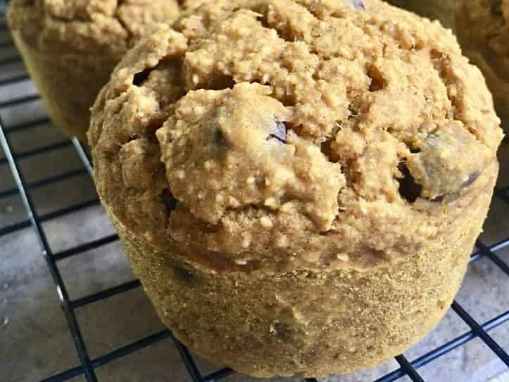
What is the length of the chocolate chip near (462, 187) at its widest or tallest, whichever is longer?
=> close to 1.0 cm
